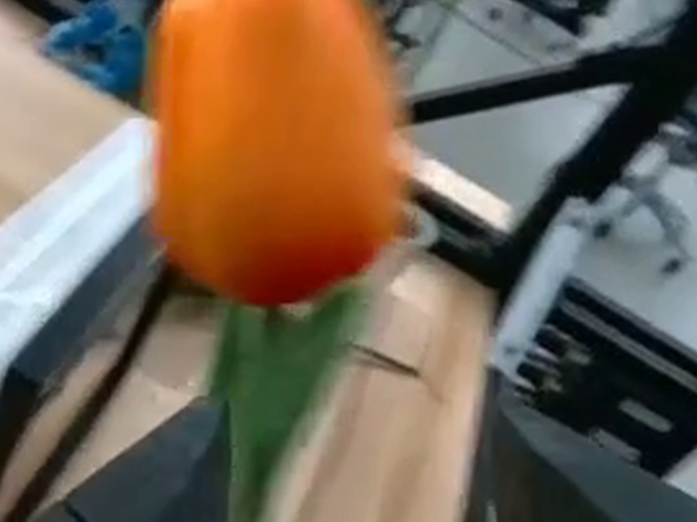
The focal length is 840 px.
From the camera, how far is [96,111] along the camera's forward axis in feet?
1.20

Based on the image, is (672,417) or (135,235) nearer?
(135,235)

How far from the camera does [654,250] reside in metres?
3.21

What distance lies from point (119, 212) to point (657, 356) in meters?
0.57

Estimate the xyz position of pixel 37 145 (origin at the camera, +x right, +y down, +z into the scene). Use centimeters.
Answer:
(-12.4, -4.6, 32.6)

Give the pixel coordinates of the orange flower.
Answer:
(271,88)

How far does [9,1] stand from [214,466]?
722 mm

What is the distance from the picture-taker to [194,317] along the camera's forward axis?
1.715 ft

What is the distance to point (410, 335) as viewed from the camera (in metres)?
0.63

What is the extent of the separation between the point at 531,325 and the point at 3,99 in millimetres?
448

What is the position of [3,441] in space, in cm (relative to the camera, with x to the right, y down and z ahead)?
(-8.7, 4.5, 20.2)

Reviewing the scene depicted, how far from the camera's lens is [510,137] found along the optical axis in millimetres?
3420

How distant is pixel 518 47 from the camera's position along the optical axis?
3.61 metres

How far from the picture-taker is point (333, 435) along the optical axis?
50.5 cm

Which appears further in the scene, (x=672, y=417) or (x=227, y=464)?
(x=672, y=417)

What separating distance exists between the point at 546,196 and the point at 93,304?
0.52m

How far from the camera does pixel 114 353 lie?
46.2 cm

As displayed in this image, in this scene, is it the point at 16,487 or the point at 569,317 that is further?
the point at 569,317
